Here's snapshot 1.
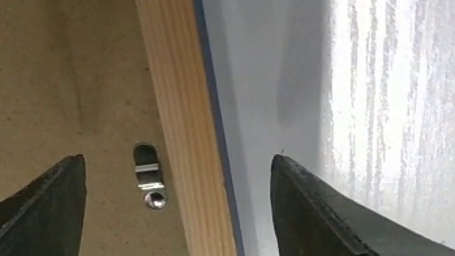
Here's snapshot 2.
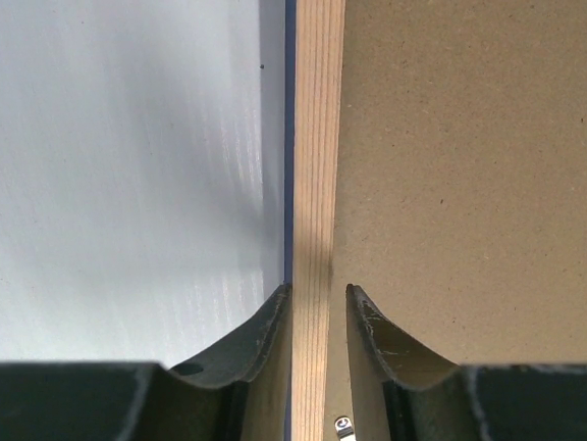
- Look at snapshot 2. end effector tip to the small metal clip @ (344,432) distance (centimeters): 7.6
